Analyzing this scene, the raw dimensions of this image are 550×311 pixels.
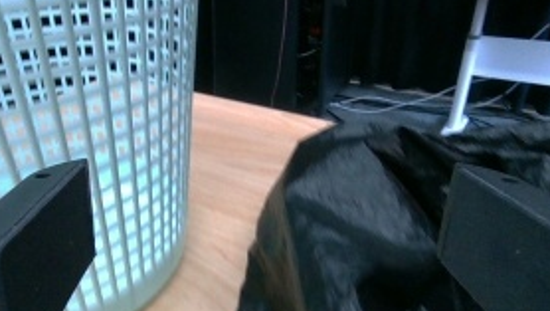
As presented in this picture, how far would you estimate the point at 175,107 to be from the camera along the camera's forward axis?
209 mm

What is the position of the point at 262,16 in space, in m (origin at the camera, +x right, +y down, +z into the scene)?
(-0.047, -0.473, 1.482)

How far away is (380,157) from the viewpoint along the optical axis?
0.234m

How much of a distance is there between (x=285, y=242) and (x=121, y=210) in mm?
82

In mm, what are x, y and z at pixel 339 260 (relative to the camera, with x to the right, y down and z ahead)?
(25, 42, 174)

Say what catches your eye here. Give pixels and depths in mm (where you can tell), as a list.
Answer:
- bag [368,254]: 180 mm
- basket [2,54]

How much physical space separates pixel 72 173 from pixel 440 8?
2105 mm

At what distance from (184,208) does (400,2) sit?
6.525 ft

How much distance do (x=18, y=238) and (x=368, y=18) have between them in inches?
85.54

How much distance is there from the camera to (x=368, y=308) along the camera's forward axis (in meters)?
0.163

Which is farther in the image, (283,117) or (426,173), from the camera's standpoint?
(283,117)

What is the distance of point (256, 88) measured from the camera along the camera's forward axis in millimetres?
1622

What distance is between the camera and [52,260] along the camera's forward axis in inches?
2.88

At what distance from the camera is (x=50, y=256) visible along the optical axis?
72mm

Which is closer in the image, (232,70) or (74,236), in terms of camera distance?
(74,236)

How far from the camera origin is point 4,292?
58 millimetres

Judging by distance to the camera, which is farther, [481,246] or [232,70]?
[232,70]

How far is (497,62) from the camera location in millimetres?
1611
